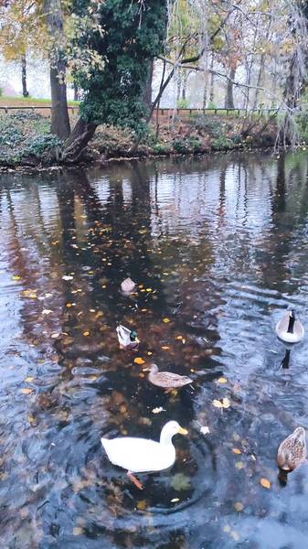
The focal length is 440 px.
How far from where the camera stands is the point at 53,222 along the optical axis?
1073 cm

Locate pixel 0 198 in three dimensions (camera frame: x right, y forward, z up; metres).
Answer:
(-4.82, 13.83, 2.40)

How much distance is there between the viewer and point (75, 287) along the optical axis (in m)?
6.84

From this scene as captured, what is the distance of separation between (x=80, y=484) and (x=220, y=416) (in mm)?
1384

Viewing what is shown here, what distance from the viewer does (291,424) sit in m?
3.93

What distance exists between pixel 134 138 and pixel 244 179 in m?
9.21

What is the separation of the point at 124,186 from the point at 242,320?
1087cm

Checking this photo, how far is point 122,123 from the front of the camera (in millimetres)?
18391

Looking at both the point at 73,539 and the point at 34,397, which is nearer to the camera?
the point at 73,539

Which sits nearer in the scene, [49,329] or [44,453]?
[44,453]

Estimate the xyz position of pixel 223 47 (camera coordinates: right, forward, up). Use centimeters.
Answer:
(344, 2183, 1126)

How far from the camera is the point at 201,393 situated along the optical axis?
4.34 m

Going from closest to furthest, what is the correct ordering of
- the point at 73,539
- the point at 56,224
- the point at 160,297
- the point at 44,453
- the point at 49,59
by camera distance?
1. the point at 73,539
2. the point at 44,453
3. the point at 160,297
4. the point at 56,224
5. the point at 49,59

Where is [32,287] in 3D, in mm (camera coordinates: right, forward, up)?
(-1895, 6867, -207)

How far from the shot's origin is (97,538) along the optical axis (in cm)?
296

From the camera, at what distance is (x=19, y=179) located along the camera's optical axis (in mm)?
17297

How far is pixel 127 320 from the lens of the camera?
5.80 metres

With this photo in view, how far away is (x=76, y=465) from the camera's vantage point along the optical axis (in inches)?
139

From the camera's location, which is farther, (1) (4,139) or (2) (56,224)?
(1) (4,139)

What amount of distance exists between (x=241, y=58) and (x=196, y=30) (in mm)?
6136

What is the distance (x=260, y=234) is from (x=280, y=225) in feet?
3.39

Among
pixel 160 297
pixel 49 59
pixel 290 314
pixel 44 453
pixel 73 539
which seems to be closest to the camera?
pixel 73 539

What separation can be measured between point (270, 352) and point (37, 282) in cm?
388
